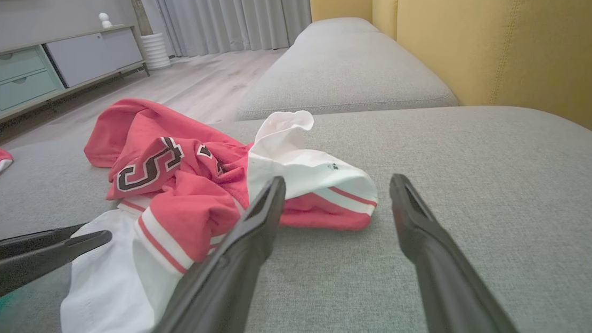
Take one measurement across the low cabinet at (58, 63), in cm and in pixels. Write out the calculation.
Physical size: about 37.8 cm
Edges: (50, 40), (69, 93)
Size in the image = sqrt((69 - 50)^2 + (93 - 40)^2) = 56 px
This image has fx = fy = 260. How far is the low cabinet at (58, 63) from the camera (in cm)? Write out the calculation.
Distance from the camera = focal length * physical size / size in the image = 260 * 37.8 / 56 = 175.5 cm
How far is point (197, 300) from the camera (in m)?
0.06
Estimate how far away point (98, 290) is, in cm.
18.2
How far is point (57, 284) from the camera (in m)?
0.19
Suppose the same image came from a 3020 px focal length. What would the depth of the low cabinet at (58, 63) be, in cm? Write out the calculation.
Distance from the camera = focal length * physical size / size in the image = 3020 * 37.8 / 56 = 2038.5 cm
